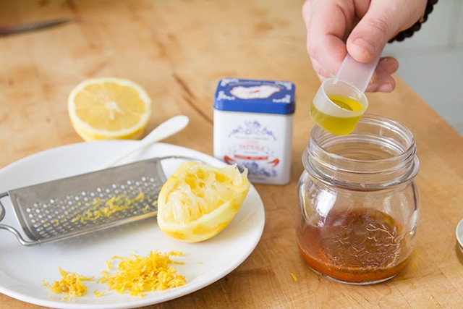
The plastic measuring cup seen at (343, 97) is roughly 32mm across.
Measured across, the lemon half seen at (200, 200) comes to 68mm.
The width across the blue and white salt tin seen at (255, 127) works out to 60mm.
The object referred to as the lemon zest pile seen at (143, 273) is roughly 54mm long.
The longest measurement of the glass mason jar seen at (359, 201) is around 108mm.
